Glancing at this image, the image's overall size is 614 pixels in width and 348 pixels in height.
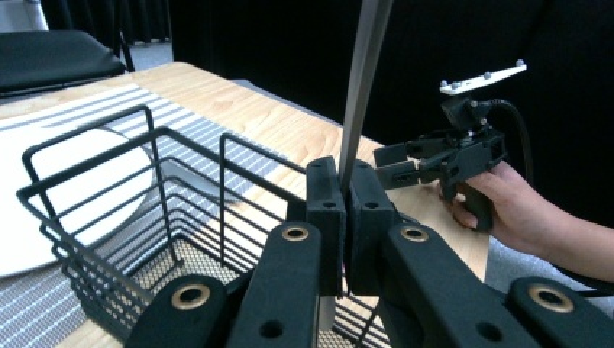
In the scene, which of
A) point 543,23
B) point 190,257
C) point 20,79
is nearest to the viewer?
point 190,257

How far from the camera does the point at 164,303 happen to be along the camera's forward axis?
0.06 metres

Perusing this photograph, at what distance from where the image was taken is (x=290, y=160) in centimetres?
41.5

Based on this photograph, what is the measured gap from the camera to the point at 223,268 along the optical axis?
272 mm

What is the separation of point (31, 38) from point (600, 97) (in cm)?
172.2

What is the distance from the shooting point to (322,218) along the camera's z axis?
8.0cm

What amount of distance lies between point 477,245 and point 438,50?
2.976ft

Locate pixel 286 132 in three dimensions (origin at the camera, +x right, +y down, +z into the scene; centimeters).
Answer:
(-2.9, -6.1, 46.5)

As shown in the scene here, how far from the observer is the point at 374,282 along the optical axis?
83mm

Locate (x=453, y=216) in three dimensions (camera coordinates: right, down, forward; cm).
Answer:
(17.5, 5.1, 36.8)

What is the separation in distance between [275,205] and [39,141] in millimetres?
271

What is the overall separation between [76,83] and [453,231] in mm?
1029

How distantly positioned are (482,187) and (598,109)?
924mm

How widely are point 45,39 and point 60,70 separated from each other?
0.24 m

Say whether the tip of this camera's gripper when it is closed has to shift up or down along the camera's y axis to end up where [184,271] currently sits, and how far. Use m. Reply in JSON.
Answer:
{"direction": "down", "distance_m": 0.076}

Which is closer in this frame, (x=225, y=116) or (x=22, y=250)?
(x=22, y=250)

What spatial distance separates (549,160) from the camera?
1.02 metres

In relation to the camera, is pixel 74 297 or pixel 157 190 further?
pixel 157 190

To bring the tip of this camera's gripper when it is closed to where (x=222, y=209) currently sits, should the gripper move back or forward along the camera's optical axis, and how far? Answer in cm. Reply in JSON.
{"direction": "forward", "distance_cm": 8.5}

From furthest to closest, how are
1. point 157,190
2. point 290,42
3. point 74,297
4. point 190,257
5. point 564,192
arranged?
1. point 290,42
2. point 564,192
3. point 157,190
4. point 190,257
5. point 74,297

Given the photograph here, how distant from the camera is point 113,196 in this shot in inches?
11.96

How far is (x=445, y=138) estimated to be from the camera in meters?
0.36

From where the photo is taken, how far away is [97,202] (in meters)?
0.30

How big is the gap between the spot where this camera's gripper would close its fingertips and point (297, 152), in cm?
32.0

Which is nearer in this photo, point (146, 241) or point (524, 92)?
point (146, 241)

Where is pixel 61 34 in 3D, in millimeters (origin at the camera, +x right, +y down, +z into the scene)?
(-819, -468, 1044)

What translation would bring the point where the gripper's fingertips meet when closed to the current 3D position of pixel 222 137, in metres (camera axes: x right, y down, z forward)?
(-0.056, -0.026, 0.057)
